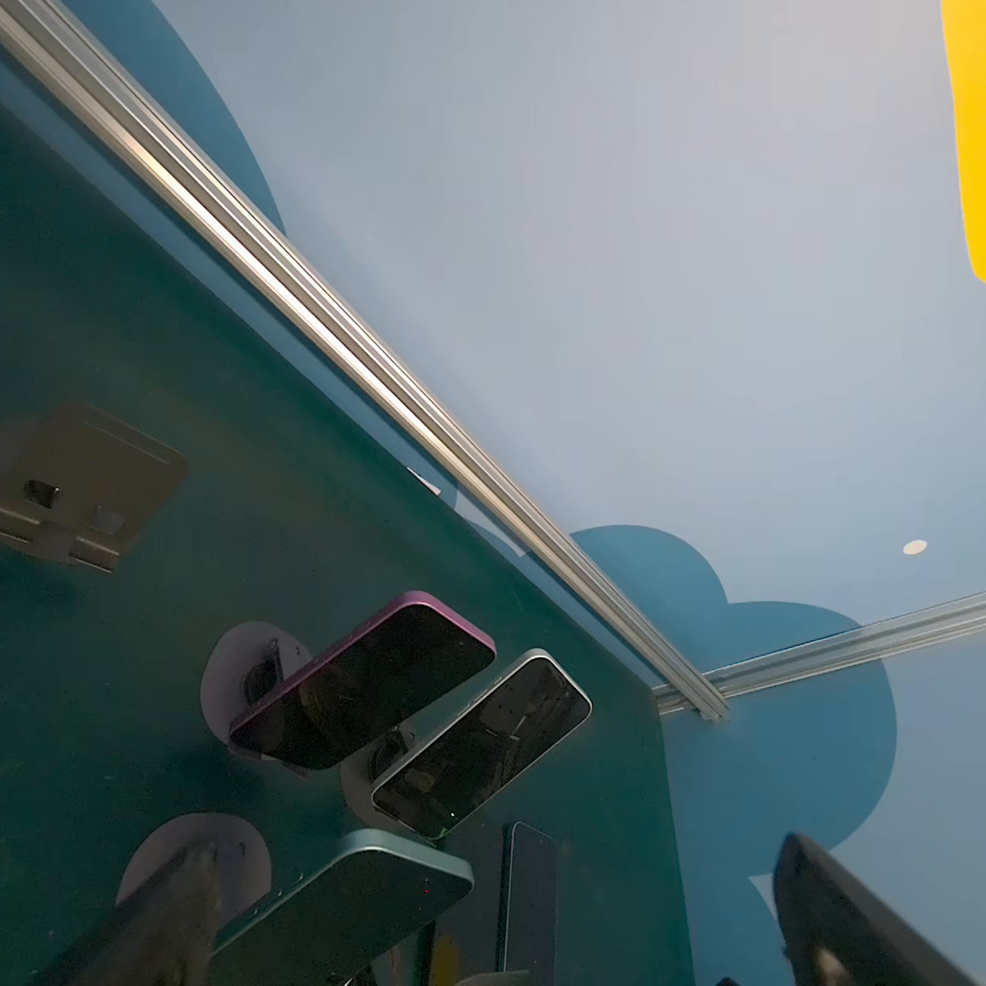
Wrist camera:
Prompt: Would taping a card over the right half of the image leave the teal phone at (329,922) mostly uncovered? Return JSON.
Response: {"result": "yes"}

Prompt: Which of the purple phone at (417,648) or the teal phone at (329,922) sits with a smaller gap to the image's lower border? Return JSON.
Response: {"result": "the teal phone"}

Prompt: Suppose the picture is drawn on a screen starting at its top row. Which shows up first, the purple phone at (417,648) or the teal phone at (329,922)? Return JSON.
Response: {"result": "the purple phone"}

